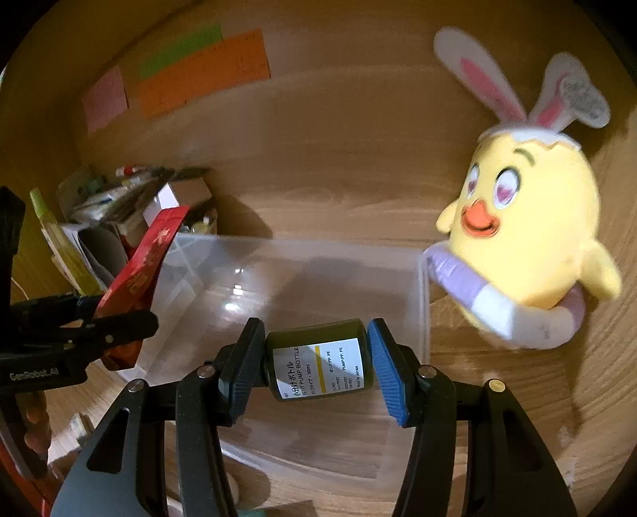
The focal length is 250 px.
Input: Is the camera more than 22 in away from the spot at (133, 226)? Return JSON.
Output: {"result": false}
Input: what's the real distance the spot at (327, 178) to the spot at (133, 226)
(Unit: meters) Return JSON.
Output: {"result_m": 0.264}
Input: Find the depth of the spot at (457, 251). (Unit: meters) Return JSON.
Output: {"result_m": 0.171}
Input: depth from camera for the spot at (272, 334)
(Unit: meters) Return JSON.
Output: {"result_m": 0.110}
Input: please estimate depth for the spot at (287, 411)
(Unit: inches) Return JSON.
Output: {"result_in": 6.5}
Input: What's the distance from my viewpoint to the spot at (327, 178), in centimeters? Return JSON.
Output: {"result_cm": 27.2}
